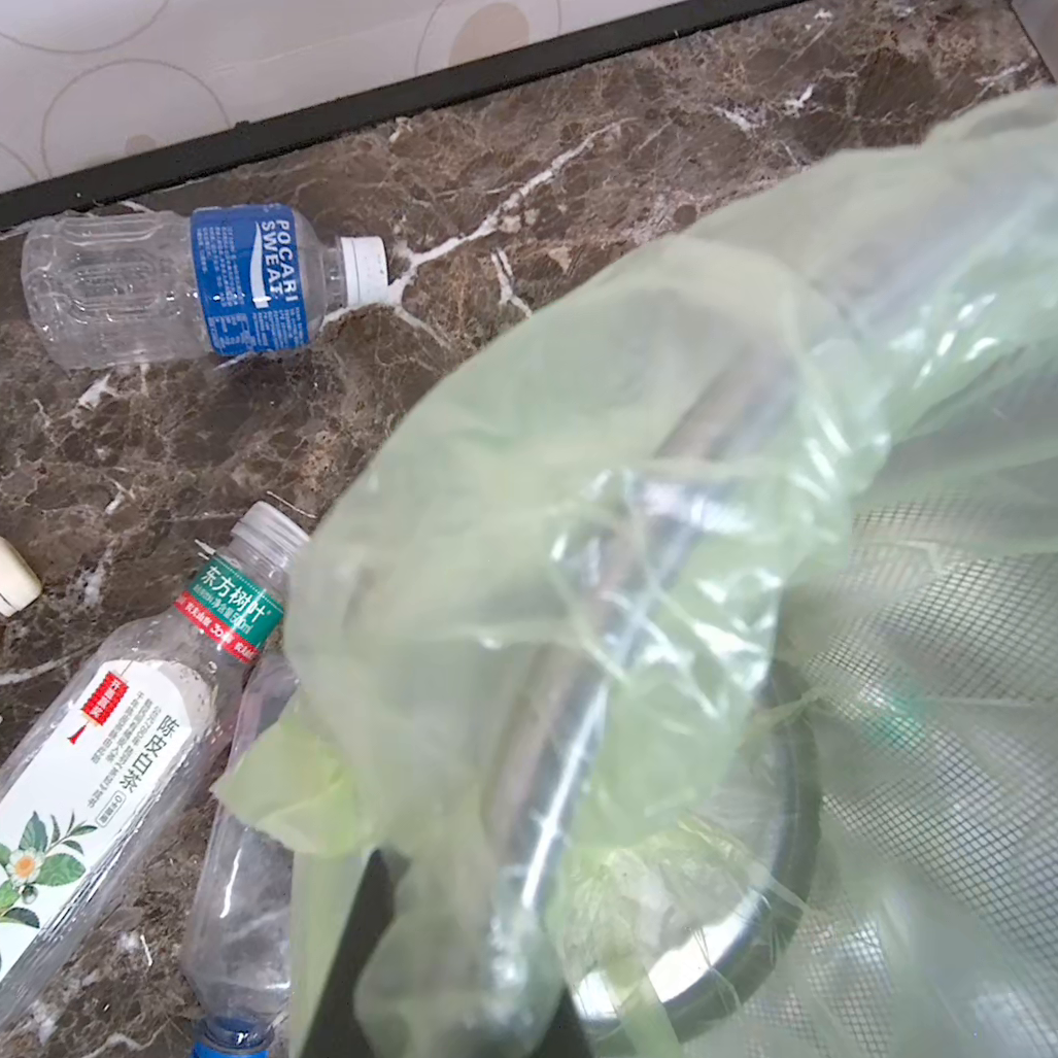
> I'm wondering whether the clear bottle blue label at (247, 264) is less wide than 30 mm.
No.
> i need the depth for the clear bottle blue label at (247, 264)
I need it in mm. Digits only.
309
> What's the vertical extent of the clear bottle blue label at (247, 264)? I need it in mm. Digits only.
65
